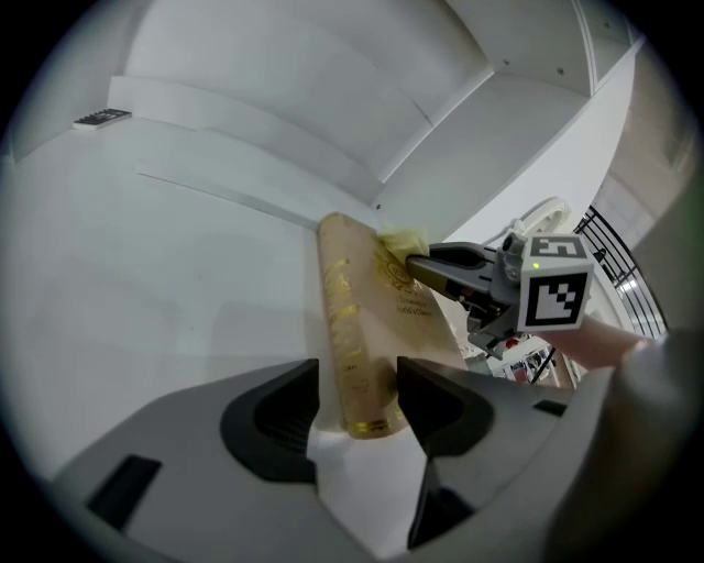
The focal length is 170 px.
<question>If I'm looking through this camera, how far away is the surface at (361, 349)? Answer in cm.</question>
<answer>The camera is 11.0 cm from the surface at (361, 349).</answer>
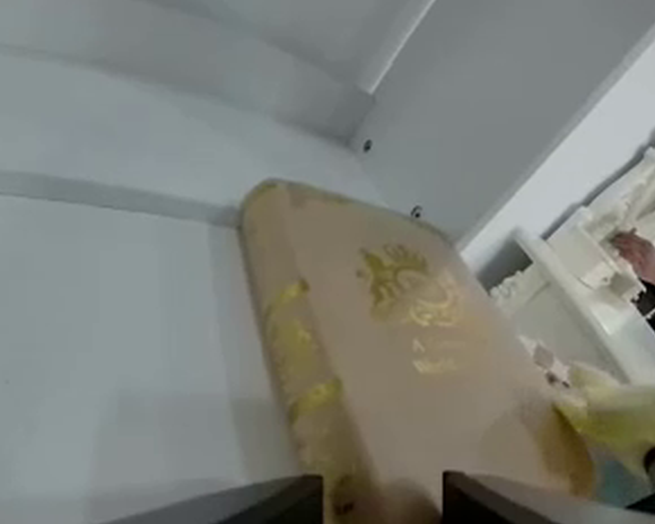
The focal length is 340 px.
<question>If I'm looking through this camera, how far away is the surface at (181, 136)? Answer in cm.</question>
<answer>The camera is 25.1 cm from the surface at (181, 136).</answer>
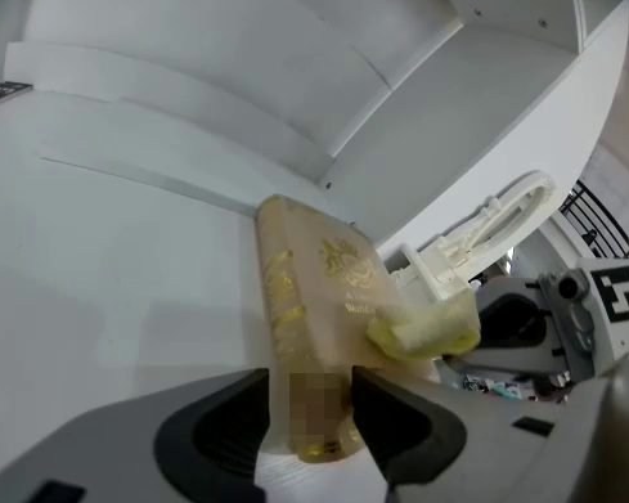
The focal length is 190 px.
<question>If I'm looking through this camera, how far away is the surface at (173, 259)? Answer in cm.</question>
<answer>The camera is 12.3 cm from the surface at (173, 259).</answer>
